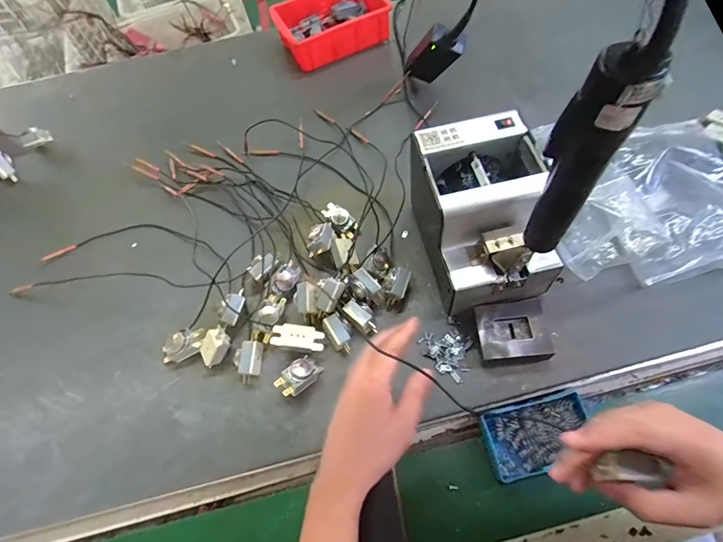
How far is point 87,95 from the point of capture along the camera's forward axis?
2.386 feet

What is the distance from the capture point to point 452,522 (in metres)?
0.425

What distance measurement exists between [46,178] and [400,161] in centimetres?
60.5

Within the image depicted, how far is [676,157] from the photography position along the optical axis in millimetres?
555

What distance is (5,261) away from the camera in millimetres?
599

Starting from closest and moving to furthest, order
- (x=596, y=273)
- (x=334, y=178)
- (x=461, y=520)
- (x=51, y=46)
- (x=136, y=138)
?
(x=461, y=520) → (x=596, y=273) → (x=334, y=178) → (x=136, y=138) → (x=51, y=46)

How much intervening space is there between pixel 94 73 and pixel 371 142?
542mm

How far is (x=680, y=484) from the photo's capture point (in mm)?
263

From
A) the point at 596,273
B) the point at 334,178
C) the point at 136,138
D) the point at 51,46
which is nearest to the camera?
the point at 596,273

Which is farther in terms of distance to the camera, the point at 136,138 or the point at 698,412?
the point at 136,138

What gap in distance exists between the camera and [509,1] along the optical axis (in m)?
0.784

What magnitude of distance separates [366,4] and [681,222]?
2.135 ft

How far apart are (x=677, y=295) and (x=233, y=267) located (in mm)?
578

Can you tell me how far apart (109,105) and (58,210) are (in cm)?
22.0

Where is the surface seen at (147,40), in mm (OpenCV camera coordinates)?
(-850, -917, 1577)

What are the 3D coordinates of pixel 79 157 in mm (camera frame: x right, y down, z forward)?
(-494, -200, 708)

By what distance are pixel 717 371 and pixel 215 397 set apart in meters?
0.611

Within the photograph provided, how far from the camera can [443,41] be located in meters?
0.547

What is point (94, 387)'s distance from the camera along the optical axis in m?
0.499

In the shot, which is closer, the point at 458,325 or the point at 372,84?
the point at 458,325

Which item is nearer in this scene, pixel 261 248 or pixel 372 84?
pixel 261 248

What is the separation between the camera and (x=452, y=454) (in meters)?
0.452

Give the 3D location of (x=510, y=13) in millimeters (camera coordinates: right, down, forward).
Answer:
(306, -529, 790)
